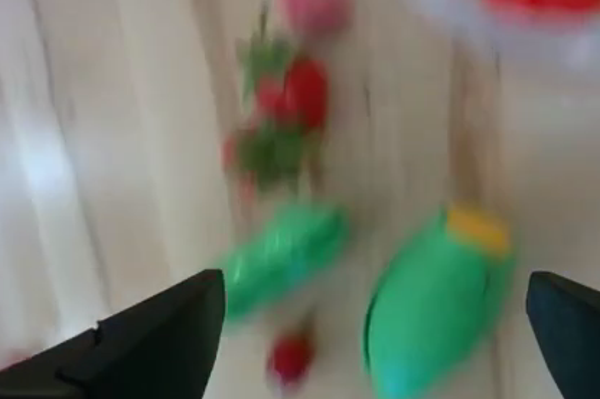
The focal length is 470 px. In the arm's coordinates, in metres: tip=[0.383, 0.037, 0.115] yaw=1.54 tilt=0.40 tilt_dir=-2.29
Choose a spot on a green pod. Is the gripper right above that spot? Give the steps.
Green pod: at (444, 281)
Where the gripper would land: (419, 244)
Error right in the picture: about 0.009 m
Error up in the picture: about -0.013 m
Picture right, in the arm's axes = (cos(yaw), sin(yaw)) = (cos(1.54), sin(1.54)) = (0.031, 1.000)
Picture up, in the arm's axes = (-sin(yaw), cos(yaw)) = (-1.000, 0.031)
Move = error right * picture right + error up * picture up = 0.009 * (0.031, 1.000) + (-0.013) * (-1.000, 0.031) = (0.013, 0.009) m
New position = tip + move = (0.383, 0.037) + (0.013, 0.009) = (0.396, 0.046) m
Length of the move = sqrt(0.013^2 + 0.009^2) = 0.016 m
Lined up (within 0.02 m)? 0.016 < 0.02, so yes
